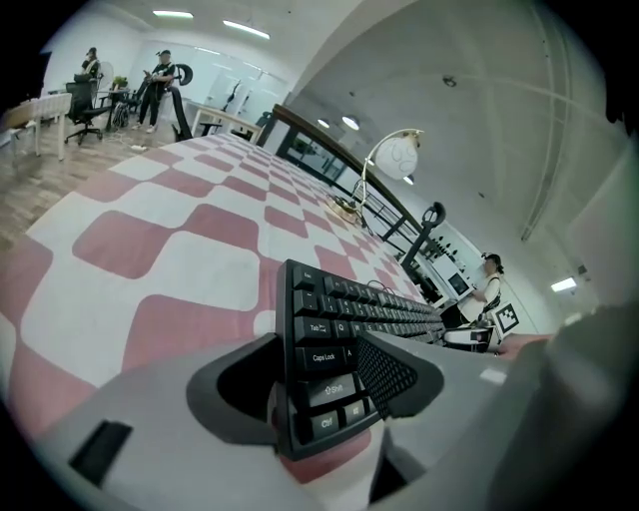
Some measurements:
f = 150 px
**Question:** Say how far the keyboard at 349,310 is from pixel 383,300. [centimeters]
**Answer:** 5.6

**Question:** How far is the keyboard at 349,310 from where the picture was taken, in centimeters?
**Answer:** 12.5

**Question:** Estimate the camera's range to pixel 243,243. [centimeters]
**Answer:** 16.5

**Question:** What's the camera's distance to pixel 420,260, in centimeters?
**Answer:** 159.4

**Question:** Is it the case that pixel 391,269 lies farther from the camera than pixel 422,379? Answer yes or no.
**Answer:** yes

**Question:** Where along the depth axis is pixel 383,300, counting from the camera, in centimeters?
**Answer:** 15.7

